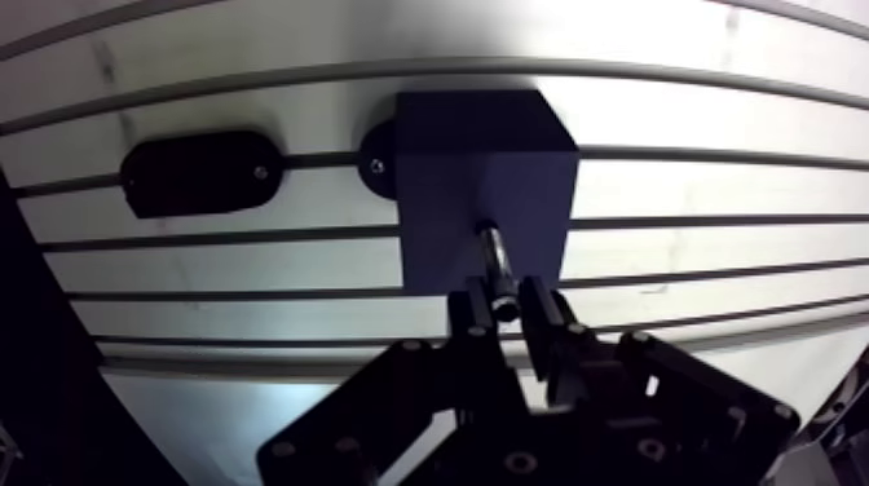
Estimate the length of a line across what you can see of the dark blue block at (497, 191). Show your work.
Actual size ≈ 7.5 cm
Opposite edges: (394, 193), (574, 190)
Size in pixels = sqrt((574 - 394)^2 + (193 - 190)^2) = 180 px
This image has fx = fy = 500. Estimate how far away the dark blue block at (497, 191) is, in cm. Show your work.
Depth = focal length * actual size / size in pixels = 500 * 7.5 / 180 = 20.8 cm
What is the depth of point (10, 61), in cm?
21.2
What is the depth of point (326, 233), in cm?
30.2
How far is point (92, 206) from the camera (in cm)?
28.1
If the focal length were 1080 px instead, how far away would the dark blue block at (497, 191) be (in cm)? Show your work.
Depth = focal length * actual size / size in pixels = 1080 * 7.5 / 180 = 45.0 cm
